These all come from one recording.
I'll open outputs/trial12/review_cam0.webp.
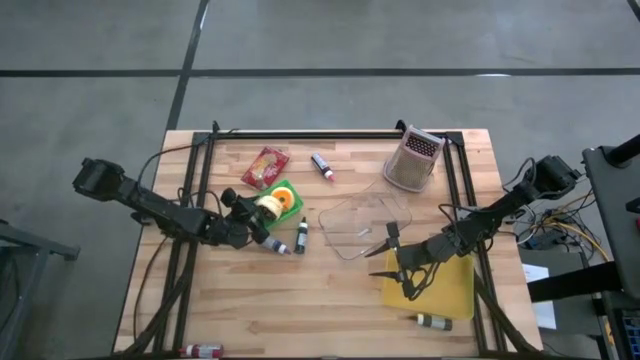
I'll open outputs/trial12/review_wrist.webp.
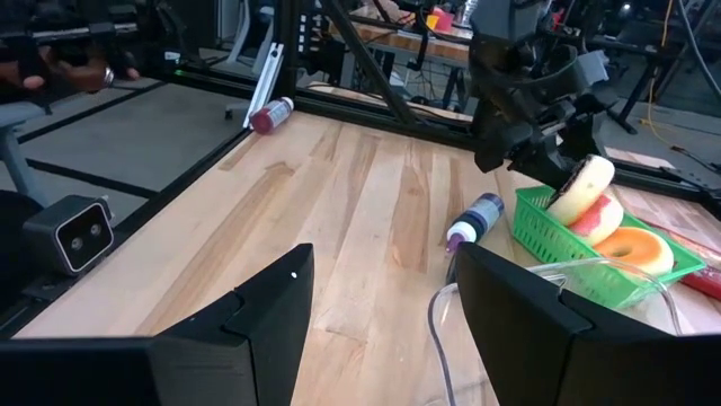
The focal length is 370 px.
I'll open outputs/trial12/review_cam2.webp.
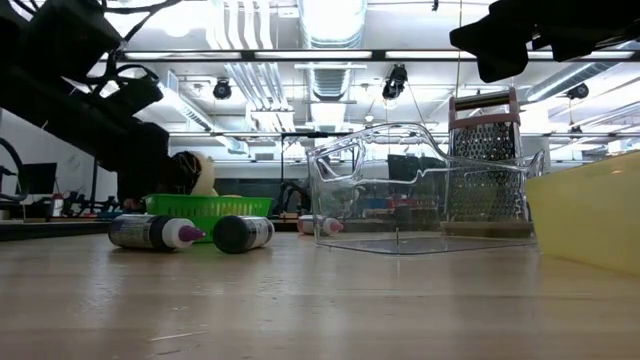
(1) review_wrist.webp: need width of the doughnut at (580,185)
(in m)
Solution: approx. 0.031m
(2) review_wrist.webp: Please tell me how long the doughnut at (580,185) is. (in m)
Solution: approx. 0.077m
